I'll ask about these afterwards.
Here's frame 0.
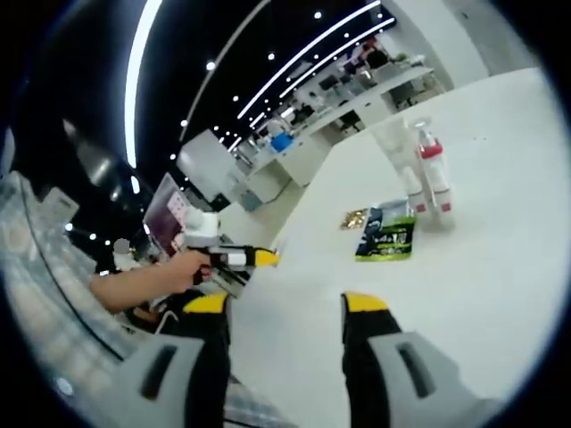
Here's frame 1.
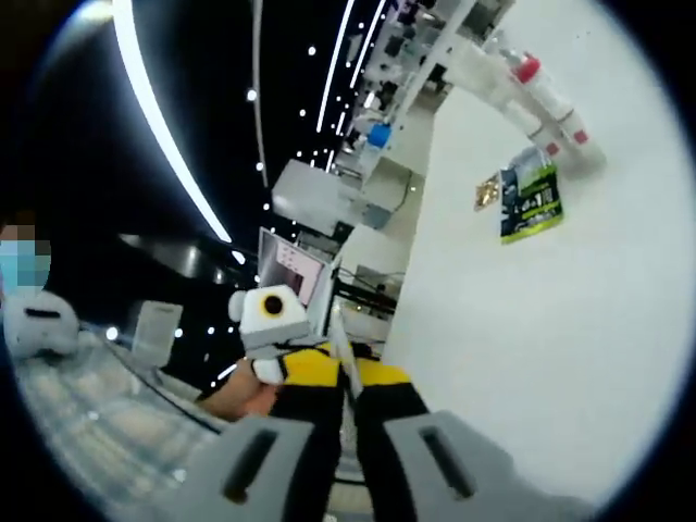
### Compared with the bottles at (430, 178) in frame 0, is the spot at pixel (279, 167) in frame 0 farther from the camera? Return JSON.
{"result": true}

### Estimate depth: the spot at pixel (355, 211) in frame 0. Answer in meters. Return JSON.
{"result_m": 0.45}

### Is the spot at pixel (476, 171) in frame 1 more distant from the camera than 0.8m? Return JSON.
{"result": false}

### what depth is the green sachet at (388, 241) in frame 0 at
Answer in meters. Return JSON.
{"result_m": 0.30}

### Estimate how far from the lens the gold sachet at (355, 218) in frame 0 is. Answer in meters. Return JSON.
{"result_m": 0.43}

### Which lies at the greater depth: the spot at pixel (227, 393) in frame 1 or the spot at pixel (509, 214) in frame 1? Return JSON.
{"result": "spot at pixel (509, 214) in frame 1"}

